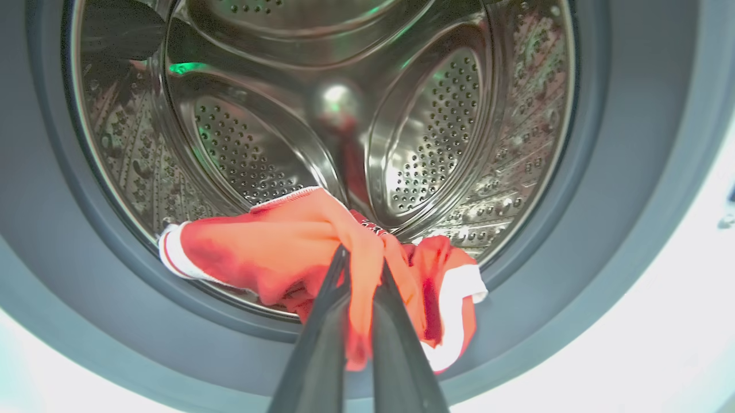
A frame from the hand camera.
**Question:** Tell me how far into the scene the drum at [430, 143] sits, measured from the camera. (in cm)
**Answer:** 43

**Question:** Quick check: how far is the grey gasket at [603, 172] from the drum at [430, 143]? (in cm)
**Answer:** 31

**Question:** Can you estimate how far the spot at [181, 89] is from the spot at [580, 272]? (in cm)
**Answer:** 50

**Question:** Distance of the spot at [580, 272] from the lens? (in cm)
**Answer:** 14

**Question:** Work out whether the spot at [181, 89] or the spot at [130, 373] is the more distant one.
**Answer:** spot at [181, 89]

